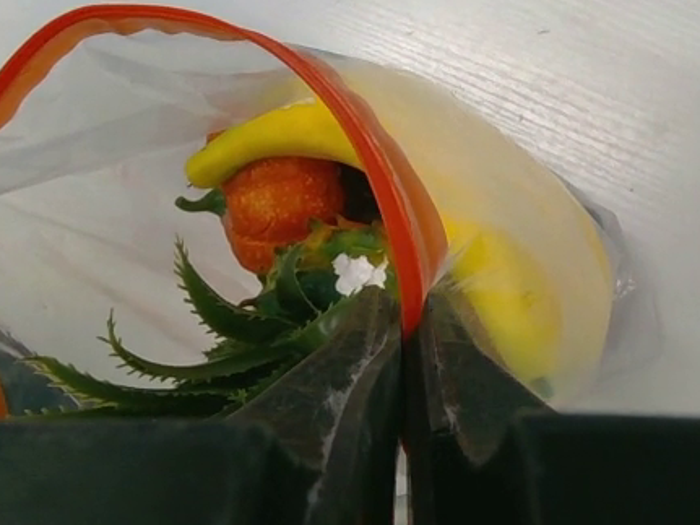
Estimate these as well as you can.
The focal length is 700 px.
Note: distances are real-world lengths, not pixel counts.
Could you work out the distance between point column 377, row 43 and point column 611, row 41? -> 0.124 metres
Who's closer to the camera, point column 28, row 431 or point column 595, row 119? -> Point column 28, row 431
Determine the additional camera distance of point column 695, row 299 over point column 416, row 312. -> 0.206 metres
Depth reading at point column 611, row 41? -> 0.336 metres
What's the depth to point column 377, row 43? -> 0.378 metres
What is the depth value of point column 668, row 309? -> 0.330 metres
